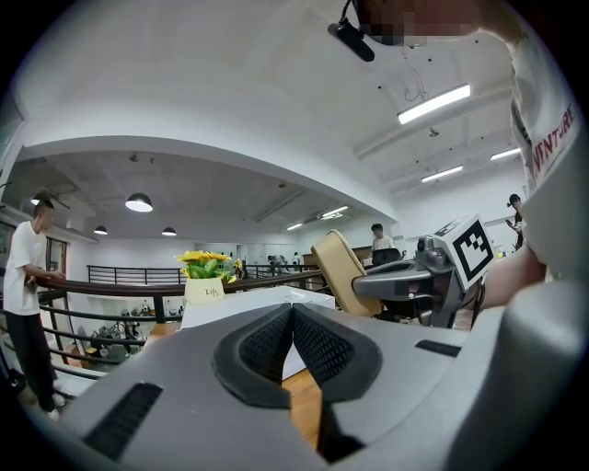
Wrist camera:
the camera and the surface at (356, 321) less than 0.13 m apart?
(A) No
(B) Yes
B
Which one is more in the foreground, the surface at (246, 204) or the surface at (186, 150)?
(A) the surface at (186, 150)
(B) the surface at (246, 204)
A
camera to the surface at (270, 203) distance pls
(A) 2.1 m
(B) 4.4 m
(C) 0.5 m
(D) 1.0 m
B
